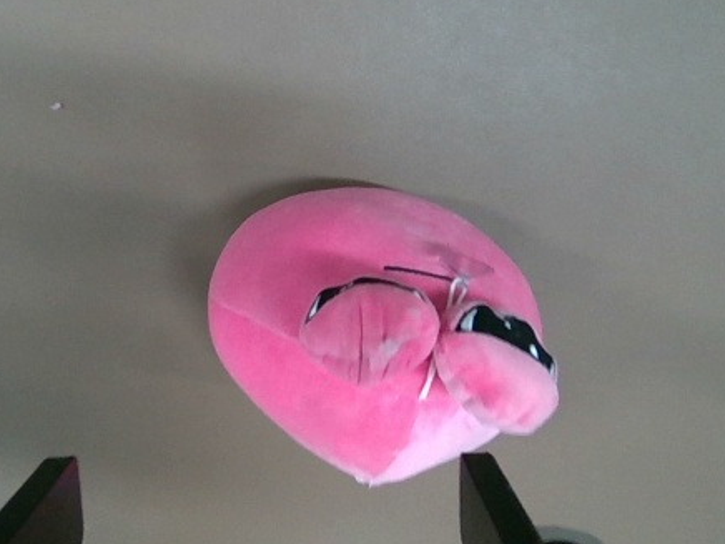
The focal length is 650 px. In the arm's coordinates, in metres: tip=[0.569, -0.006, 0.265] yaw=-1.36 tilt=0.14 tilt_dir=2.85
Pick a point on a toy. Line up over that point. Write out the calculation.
Toy: pixel (373, 321)
Going straight down, the gripper lands at: (301, 319)
Gap right in the image ≈ 0.029 m
Gap up in the image ≈ 0.005 m
Image right, in the arm's axes = (cos(yaw), sin(yaw)) = (cos(-1.36), sin(-1.36)) = (0.209, -0.978)
Image up, in the arm's axes = (-sin(yaw), cos(yaw)) = (0.978, 0.209)
Move = gap right · image right + gap up · image up = 0.029 · (0.209, -0.978) + 0.005 · (0.978, 0.209) = (0.011, -0.027) m
Target = tip + move = (0.569, -0.006) + (0.011, -0.027) = (0.580, -0.033) m
Length of the move = √(0.011² + (-0.027)²) = 0.029 m
Lined up to begin with (within 0.02 m)? 0.029 ≥ 0.02, so no
